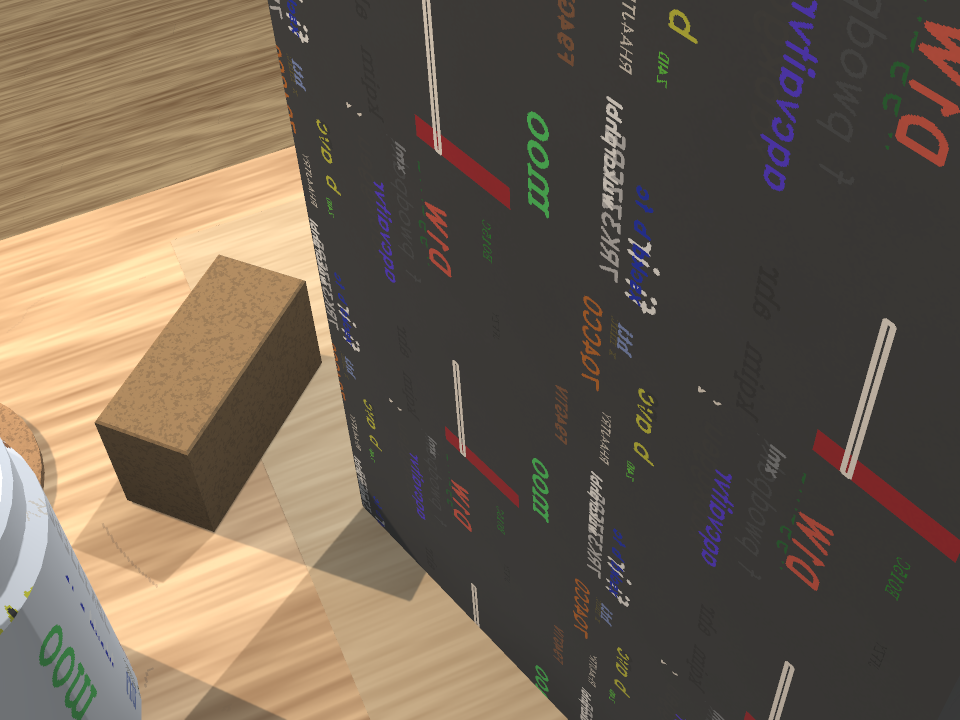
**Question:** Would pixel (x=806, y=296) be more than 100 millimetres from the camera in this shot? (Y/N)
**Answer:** Y

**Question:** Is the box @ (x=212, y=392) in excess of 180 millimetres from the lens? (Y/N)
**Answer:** Y

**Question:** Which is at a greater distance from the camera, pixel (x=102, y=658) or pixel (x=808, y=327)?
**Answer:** pixel (x=102, y=658)

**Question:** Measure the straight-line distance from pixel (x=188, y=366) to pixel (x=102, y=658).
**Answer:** 109 millimetres

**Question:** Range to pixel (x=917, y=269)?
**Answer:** 193 millimetres

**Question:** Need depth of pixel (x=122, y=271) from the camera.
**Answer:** 553 millimetres

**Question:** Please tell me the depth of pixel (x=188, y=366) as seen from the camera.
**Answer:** 460 millimetres

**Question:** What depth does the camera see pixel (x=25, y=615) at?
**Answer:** 336 millimetres

